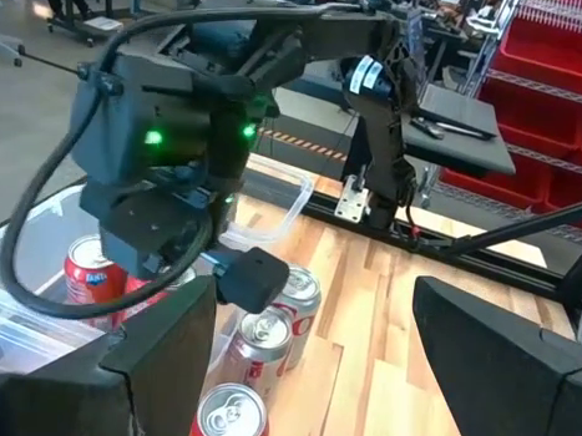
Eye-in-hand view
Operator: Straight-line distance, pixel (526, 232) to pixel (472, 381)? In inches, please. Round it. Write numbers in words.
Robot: Twenty-eight inches.
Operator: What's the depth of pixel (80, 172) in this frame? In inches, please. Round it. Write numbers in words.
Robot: Eighty-nine inches.
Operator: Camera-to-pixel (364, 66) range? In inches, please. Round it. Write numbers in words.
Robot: Nineteen inches.
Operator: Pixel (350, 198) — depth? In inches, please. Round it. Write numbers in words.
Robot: Thirty-three inches.
